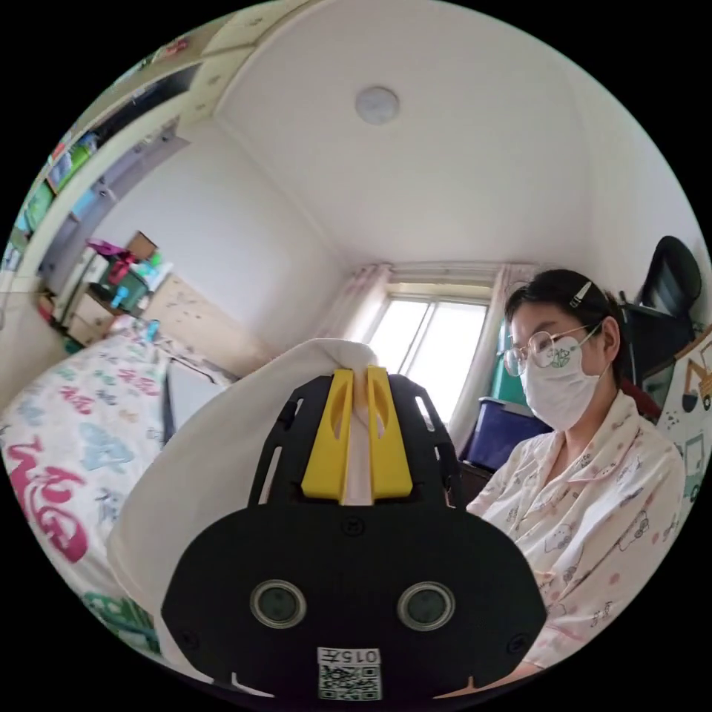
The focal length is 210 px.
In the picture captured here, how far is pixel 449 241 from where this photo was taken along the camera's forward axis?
2529mm

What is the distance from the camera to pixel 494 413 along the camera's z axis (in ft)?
4.382

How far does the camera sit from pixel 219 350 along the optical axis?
256.0 centimetres

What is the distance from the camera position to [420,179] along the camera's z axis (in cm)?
185.9

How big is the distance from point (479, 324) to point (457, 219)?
4.730 ft

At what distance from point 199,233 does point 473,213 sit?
3.582 metres

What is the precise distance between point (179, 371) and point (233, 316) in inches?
60.80

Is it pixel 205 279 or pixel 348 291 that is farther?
pixel 348 291

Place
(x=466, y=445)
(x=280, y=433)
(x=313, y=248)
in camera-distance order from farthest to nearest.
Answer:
(x=313, y=248) > (x=466, y=445) > (x=280, y=433)

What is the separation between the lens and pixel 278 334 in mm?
3298

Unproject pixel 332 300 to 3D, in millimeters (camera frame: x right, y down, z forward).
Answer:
(-489, -1246, 3968)

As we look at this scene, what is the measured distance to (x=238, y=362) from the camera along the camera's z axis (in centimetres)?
281.4

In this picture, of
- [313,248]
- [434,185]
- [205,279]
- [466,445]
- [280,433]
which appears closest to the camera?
[280,433]

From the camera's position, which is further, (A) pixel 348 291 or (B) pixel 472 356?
(A) pixel 348 291

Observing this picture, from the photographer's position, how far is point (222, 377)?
92.58 inches

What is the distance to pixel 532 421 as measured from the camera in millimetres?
1090

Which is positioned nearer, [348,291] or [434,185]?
[434,185]

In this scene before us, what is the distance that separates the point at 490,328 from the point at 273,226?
3.406 meters

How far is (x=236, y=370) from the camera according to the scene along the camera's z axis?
2.797 metres

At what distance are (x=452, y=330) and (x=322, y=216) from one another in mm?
2825

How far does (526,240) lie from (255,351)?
4.146m

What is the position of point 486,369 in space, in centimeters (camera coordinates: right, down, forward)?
(126.6, 6.2, 182.5)

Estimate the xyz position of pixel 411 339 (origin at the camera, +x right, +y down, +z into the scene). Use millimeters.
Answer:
(814, -361, 3039)
